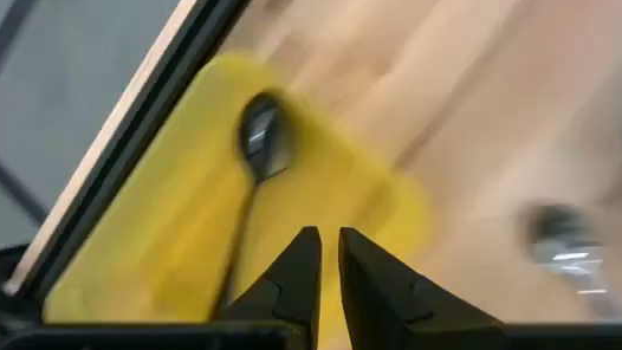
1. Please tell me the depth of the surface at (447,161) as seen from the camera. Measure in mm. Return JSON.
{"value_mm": 223}
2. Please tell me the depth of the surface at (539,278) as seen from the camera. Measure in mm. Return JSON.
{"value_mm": 218}
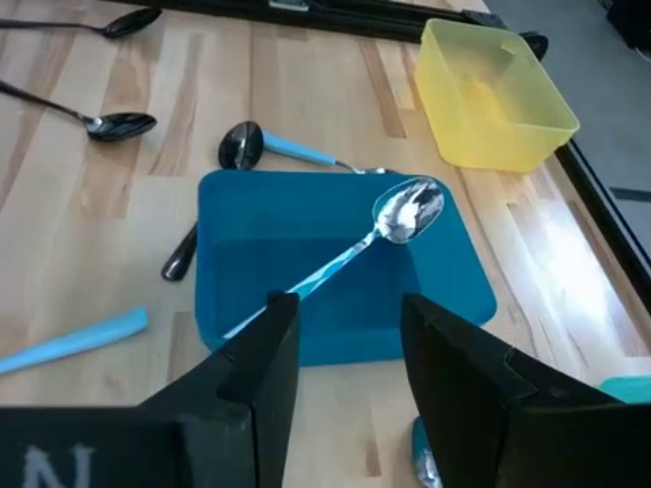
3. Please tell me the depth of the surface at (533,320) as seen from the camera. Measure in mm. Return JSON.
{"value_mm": 363}
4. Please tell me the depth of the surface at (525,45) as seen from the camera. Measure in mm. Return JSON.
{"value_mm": 528}
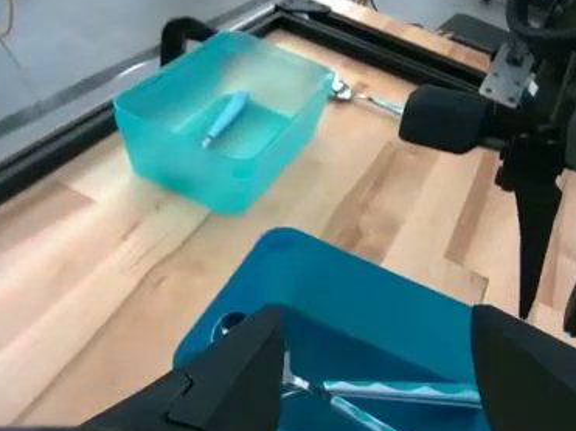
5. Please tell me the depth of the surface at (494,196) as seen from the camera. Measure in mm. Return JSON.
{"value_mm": 499}
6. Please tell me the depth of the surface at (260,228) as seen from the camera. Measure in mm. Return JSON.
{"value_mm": 418}
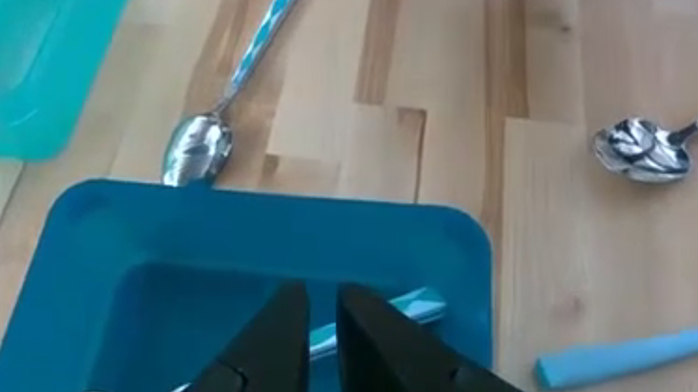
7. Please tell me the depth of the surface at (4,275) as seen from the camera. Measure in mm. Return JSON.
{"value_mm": 302}
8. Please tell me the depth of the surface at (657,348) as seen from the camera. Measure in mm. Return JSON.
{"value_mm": 285}
